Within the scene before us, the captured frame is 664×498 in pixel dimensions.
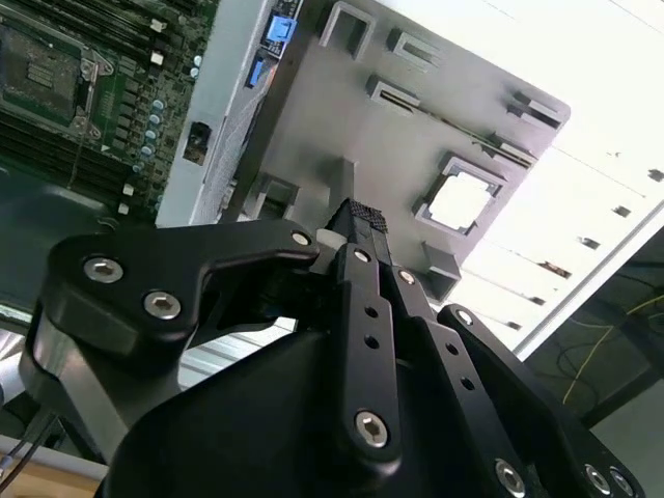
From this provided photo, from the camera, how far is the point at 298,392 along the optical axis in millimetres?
75

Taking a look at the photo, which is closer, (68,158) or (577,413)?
(68,158)

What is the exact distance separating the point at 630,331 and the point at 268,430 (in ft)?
5.703

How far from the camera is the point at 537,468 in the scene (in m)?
0.091

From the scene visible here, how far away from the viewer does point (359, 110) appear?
33.6 cm

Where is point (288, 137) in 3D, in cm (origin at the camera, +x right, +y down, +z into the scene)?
(-3.5, -9.2, 34.9)

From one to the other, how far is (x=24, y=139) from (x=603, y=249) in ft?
1.767

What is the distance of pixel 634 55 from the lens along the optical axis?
314 millimetres

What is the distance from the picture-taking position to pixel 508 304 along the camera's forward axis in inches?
17.38

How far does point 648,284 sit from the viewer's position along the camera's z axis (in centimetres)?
133.6

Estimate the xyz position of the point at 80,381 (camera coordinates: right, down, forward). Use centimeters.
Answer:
(-4.2, 2.3, 6.9)

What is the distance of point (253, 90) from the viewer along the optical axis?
0.233m

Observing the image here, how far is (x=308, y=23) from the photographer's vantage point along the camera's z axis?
0.985 ft

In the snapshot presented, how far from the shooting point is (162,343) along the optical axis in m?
0.068

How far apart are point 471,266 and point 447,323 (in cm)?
31.5

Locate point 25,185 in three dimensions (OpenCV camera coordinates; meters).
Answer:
(-0.264, -0.053, 0.351)

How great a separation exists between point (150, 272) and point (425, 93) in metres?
0.300

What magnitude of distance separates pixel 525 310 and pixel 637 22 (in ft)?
0.910

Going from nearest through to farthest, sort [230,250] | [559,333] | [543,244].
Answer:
[230,250], [543,244], [559,333]

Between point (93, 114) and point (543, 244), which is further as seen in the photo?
point (543, 244)

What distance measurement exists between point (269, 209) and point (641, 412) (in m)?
1.887

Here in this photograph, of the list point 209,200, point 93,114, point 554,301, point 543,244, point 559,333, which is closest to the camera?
point 209,200

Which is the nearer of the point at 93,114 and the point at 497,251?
the point at 93,114
